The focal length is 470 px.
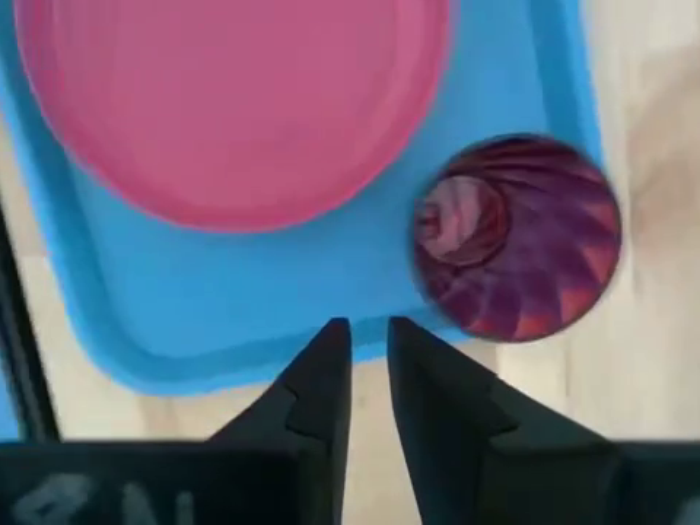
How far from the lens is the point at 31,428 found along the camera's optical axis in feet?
1.055

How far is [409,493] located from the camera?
340mm

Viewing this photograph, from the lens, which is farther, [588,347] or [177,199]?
[588,347]

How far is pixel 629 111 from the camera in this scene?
0.299 metres

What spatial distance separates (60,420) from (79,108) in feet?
0.729

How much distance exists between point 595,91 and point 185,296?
0.296 metres

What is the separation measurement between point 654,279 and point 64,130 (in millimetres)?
382

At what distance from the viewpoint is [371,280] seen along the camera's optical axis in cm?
31.4

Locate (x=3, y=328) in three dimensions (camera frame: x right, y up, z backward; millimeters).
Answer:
(-246, -47, -314)

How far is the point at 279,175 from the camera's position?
0.283 m

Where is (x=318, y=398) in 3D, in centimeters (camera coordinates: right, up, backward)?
(-0.5, -2.1, -7.1)

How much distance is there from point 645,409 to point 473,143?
21.8cm

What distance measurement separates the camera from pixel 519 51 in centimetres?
29.2

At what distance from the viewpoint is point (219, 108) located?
291mm

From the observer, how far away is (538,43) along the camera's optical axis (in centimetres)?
28.9

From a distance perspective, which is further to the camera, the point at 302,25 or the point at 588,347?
the point at 588,347

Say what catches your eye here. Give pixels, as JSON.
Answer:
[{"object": "dark red cup", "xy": [518, 238]}]
